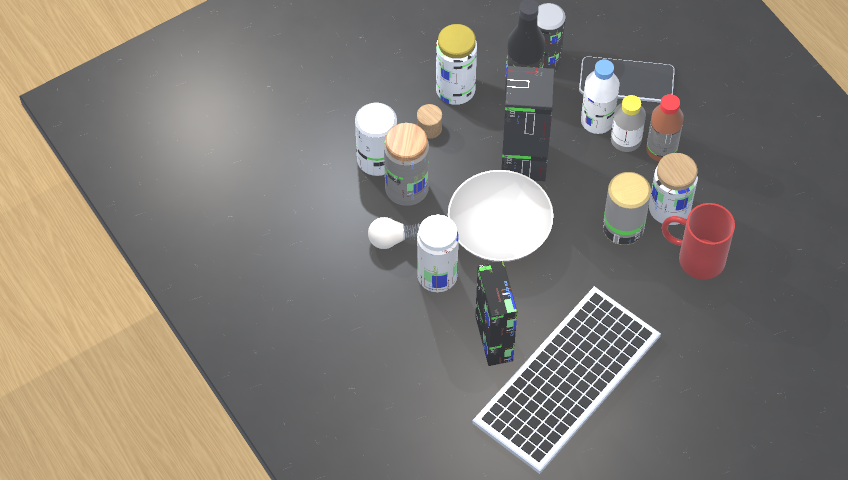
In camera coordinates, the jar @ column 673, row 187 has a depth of 3.2 m.
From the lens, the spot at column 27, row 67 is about 4.3 m away.
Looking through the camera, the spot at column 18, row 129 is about 4.3 m away.
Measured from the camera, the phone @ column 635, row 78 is 3.5 m away.
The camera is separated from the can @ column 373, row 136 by 3.3 m.
